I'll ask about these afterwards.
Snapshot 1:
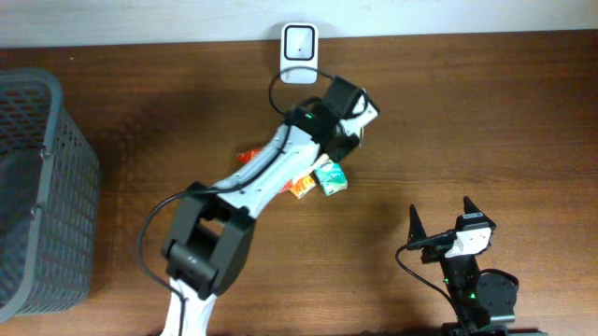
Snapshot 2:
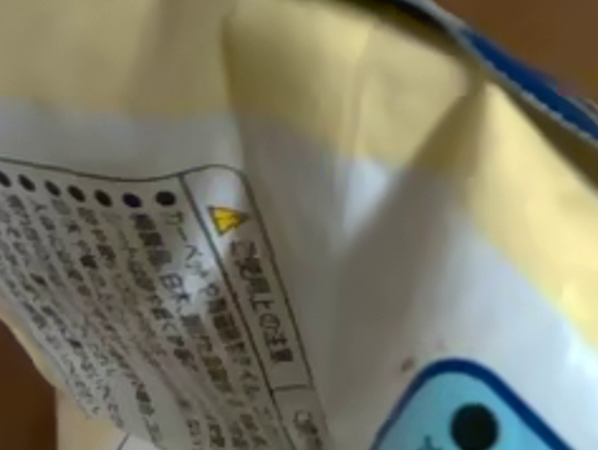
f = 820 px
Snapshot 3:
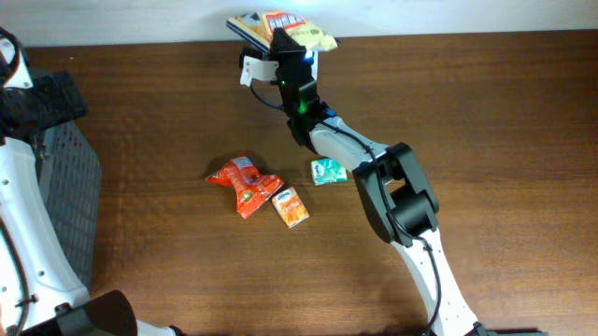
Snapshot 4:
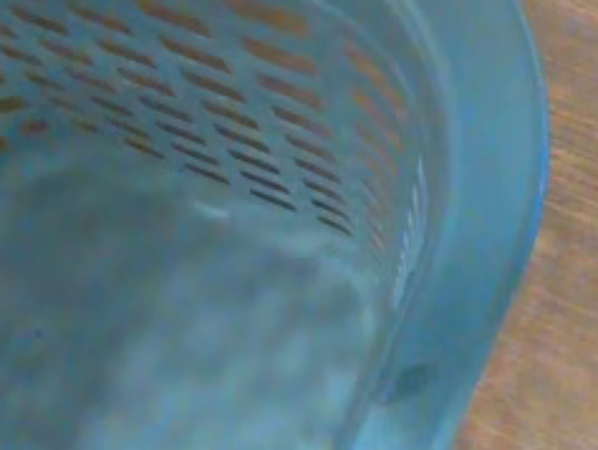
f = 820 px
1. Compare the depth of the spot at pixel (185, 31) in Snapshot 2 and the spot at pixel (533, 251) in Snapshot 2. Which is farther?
spot at pixel (185, 31) in Snapshot 2
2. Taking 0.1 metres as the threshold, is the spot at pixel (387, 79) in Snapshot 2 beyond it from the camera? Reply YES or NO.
NO
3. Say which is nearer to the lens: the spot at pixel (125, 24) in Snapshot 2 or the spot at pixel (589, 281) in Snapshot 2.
spot at pixel (589, 281) in Snapshot 2
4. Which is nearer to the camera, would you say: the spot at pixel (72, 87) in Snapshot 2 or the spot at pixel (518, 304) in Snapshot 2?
spot at pixel (518, 304) in Snapshot 2
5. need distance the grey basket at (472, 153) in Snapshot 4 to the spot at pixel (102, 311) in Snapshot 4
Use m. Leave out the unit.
0.320
